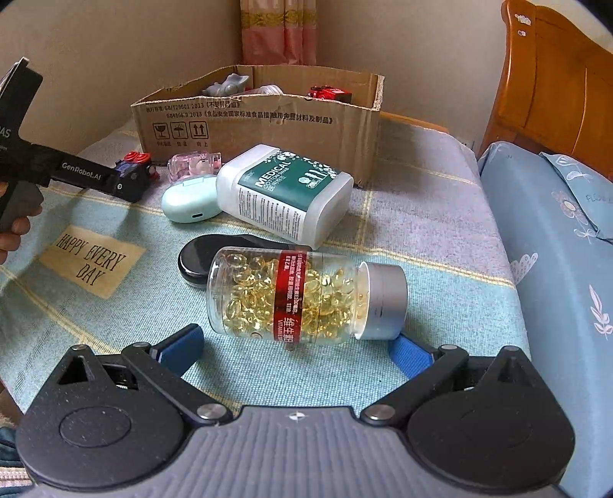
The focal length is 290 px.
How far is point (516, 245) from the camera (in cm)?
53.7
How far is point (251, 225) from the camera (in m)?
0.215
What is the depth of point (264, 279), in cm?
11.8
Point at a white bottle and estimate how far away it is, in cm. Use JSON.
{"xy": [292, 196], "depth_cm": 17.5}
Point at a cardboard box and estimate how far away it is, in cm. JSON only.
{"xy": [177, 120], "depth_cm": 23.9}
